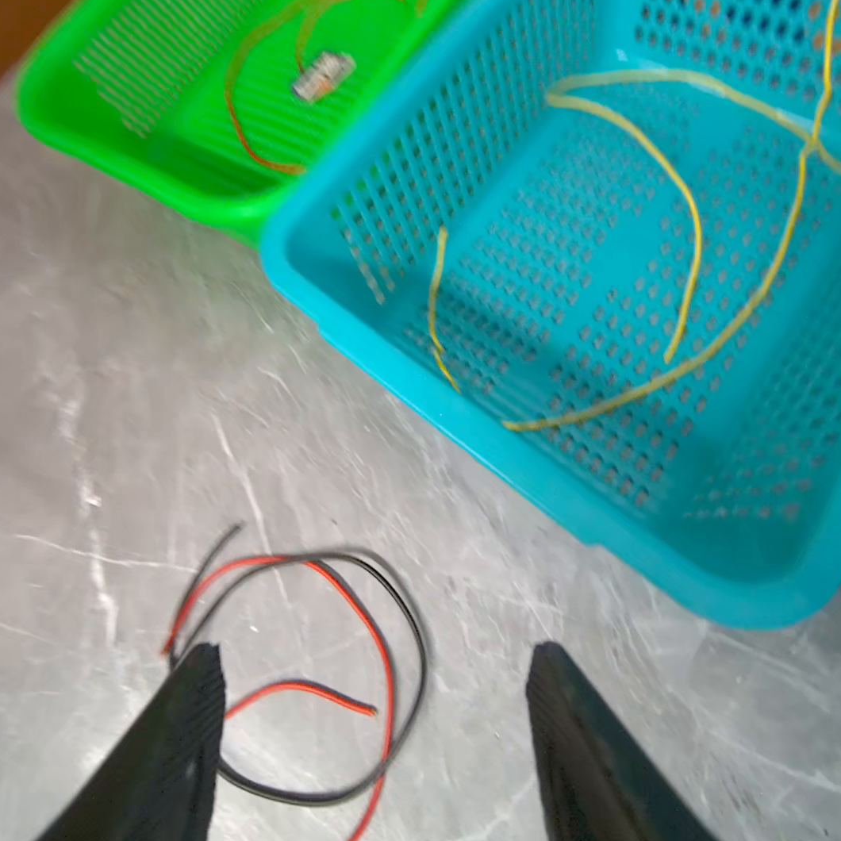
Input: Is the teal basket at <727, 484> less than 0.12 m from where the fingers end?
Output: No.
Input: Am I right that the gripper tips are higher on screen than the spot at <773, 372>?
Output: No.
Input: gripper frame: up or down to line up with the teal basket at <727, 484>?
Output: Down.
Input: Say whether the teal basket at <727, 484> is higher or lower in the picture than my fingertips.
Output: Higher.
